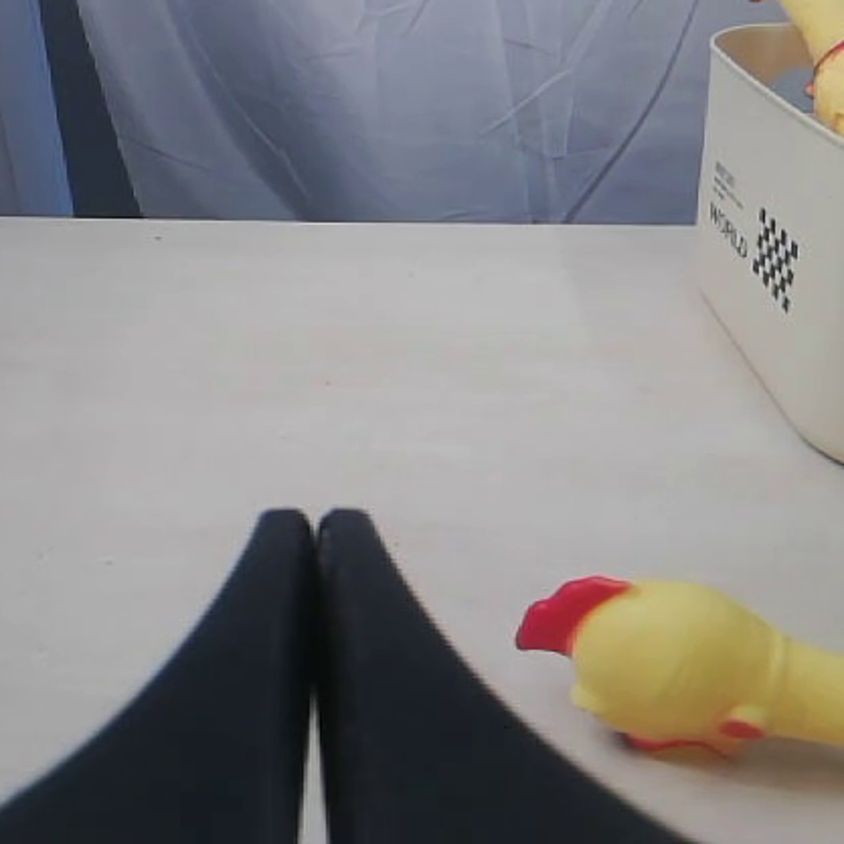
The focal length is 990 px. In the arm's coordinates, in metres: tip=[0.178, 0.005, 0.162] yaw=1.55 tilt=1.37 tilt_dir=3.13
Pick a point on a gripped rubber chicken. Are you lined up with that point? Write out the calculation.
Gripped rubber chicken: at (681, 666)
Going straight down, the gripper lands: below the image
Gap right in the image: about 0.106 m
Gap up in the image: about 0.110 m
Image right, in the arm's axes = (cos(yaw), sin(yaw)) = (cos(1.55), sin(1.55)) = (0.021, 1.000)
Image up, in the arm's axes = (-sin(yaw), cos(yaw)) = (-1.000, 0.021)
Move = gap right * image right + gap up * image up = 0.106 * (0.021, 1.000) + 0.110 * (-1.000, 0.021) = (-0.108, 0.108) m
New position = tip + move = (0.178, 0.005) + (-0.108, 0.108) = (0.070, 0.113) m
Length of the move = sqrt((-0.108)^2 + 0.108^2) = 0.153 m
Lined up (within 0.02 m)? 0.153 >= 0.02, so no
